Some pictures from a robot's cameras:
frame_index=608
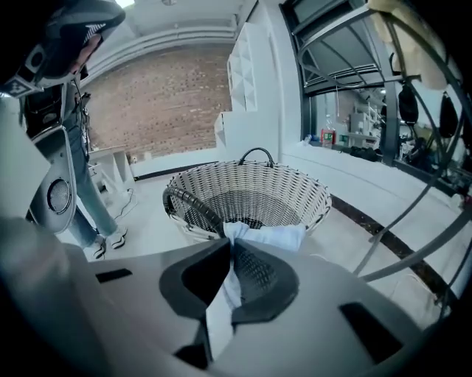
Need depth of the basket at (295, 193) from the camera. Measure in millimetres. roughly 347 millimetres
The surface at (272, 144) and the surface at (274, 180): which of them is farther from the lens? the surface at (272, 144)
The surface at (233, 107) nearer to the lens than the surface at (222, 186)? no
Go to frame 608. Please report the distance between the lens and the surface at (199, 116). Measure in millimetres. roughly 1838 millimetres
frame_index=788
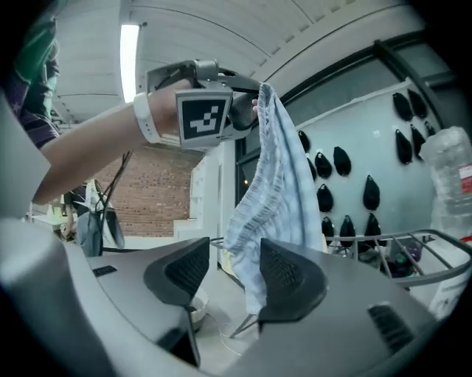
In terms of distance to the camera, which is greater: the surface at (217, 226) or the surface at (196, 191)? the surface at (196, 191)
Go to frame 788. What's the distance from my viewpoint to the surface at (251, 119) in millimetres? roughly 153 millimetres
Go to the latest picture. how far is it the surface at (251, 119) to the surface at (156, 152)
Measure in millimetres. roughly 2978 millimetres
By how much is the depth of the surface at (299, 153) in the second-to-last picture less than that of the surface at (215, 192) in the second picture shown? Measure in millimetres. 837 millimetres
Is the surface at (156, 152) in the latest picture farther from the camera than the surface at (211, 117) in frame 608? yes
